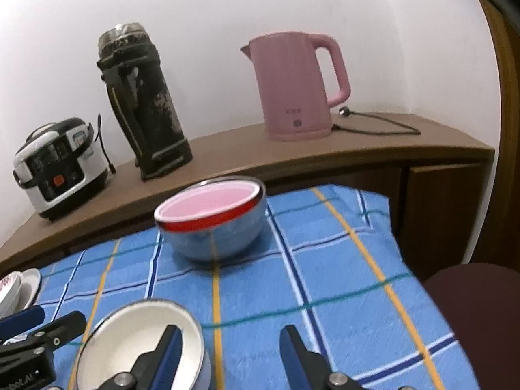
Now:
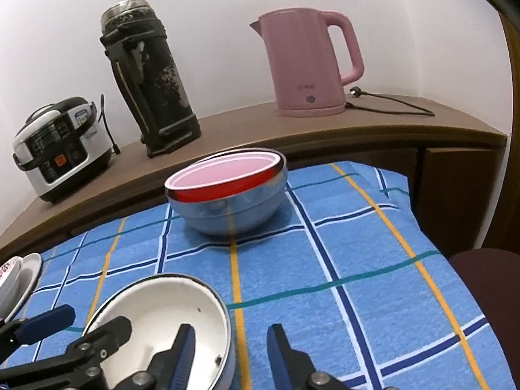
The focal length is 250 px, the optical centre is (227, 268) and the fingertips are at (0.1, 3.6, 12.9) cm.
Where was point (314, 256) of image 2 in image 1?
[288, 281]
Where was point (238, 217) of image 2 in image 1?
[221, 244]
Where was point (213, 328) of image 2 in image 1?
[193, 344]
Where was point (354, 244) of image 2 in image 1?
[327, 268]
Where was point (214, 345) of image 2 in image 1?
[194, 360]
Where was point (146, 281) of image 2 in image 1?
[136, 304]
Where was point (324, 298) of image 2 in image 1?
[294, 320]
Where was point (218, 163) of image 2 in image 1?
[203, 193]
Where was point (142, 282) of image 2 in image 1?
[133, 304]
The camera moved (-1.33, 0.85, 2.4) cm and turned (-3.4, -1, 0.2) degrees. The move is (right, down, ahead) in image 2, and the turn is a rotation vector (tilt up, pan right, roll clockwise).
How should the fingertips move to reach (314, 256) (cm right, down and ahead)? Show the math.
Match in image 1: (288, 281)
Lens distortion: too large to triangulate
Estimated depth ≈ 20.8 cm
Right of the camera ≈ 7.5 cm
Down from the camera ≈ -1.1 cm
From the fingertips = (right, down, depth) - fingertips = (7.5, -1.1, 20.8) - (0.1, 3.6, 12.9) = (7.4, -4.7, 7.9) cm
Between the fingers? no
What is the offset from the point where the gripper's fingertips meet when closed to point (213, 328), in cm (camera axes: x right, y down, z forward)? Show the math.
Match in image 1: (193, 344)
Lens distortion: too large to triangulate
Estimated depth ≈ 16.4 cm
Right of the camera = (x - centre x) × depth / focal length = (213 - 227) × 16.4 / 250 = -0.9 cm
Down from the camera = (y - centre y) × depth / focal length = (328 - 268) × 16.4 / 250 = 3.9 cm
From the fingertips = (right, down, depth) - fingertips = (-0.9, 3.9, 16.4) - (0.1, 3.6, 12.9) = (-1.0, 0.3, 3.5) cm
Between the fingers? no
